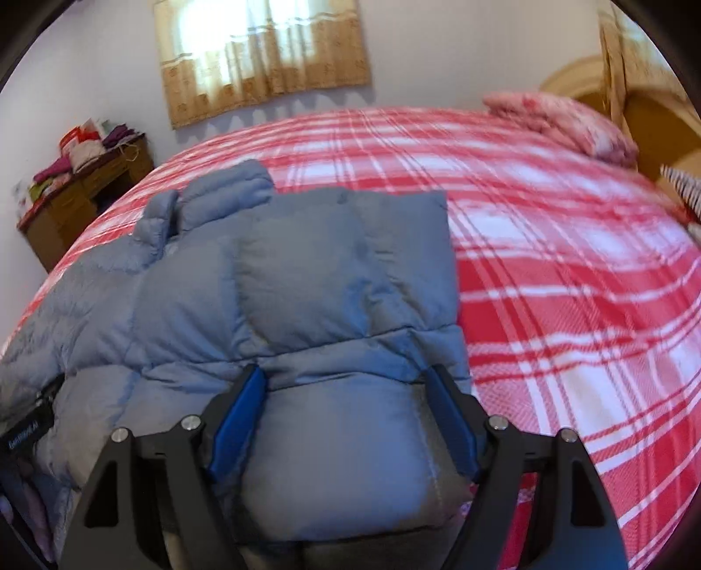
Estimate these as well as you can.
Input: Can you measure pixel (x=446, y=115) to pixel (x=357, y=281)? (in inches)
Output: Approx. 34.9 inches.
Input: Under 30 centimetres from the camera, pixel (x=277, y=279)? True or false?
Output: True.
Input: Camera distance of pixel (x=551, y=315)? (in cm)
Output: Approx. 13.9 centimetres.
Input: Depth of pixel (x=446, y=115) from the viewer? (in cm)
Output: Approx. 68.9 centimetres.
